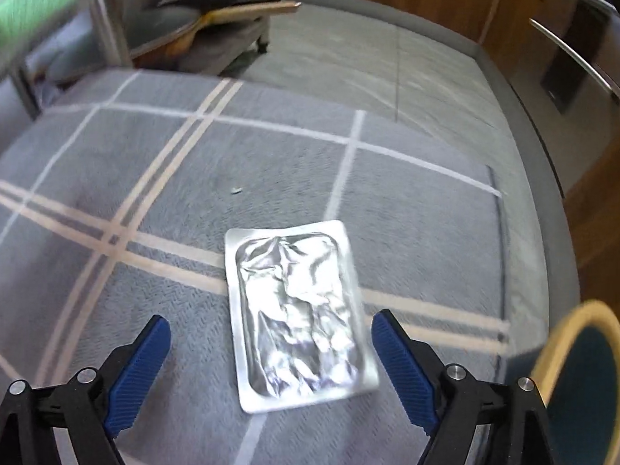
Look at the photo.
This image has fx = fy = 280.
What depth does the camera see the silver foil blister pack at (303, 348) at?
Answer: 13.2 centimeters
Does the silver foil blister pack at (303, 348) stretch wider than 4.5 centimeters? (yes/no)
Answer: Yes
